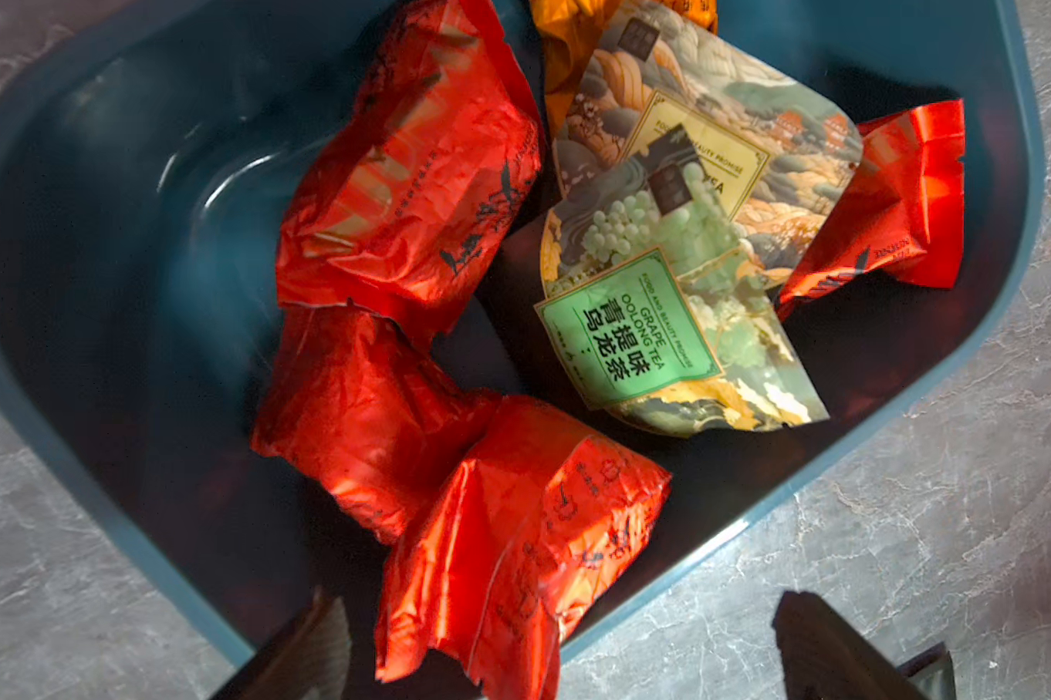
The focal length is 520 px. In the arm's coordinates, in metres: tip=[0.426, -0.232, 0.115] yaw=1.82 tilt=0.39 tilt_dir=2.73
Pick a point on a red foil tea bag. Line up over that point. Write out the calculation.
Red foil tea bag: at (535, 529)
Going straight down, the gripper lands at: (543, 560)
Error right in the image ≈ -0.001 m
Error up in the image ≈ 0.004 m
Image right, in the arm's axes = (cos(yaw), sin(yaw)) = (cos(1.82), sin(1.82)) = (-0.247, 0.969)
Image up, in the arm's axes = (-sin(yaw), cos(yaw)) = (-0.969, -0.247)
Move = error right × image right + error up × image up = -0.001 × (-0.247, 0.969) + 0.004 × (-0.969, -0.247) = (-0.004, -0.002) m
Target = tip + move = (0.426, -0.232) + (-0.004, -0.002) = (0.422, -0.234) m
Length of the move = √((-0.004)² + (-0.002)²) = 0.004 m
Lined up before moving (within 0.02 m)? 0.004 < 0.02, so yes
